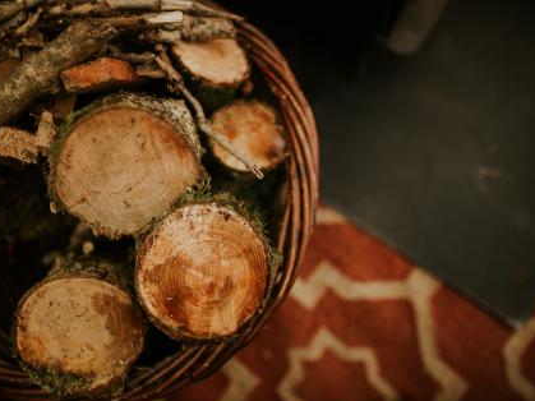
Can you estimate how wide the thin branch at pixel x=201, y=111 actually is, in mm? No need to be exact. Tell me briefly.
My estimate is 9 mm.
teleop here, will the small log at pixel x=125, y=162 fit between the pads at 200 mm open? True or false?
true
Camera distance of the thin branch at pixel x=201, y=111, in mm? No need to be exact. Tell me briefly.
Around 491 mm.
